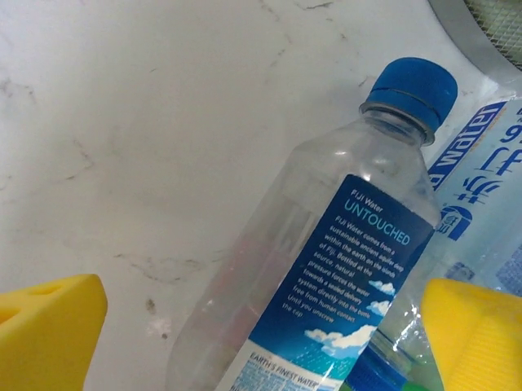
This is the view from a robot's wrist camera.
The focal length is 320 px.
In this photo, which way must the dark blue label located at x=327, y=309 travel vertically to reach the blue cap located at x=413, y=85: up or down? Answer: up
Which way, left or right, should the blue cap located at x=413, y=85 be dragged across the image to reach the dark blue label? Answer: left
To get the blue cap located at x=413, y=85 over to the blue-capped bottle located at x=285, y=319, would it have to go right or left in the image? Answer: left
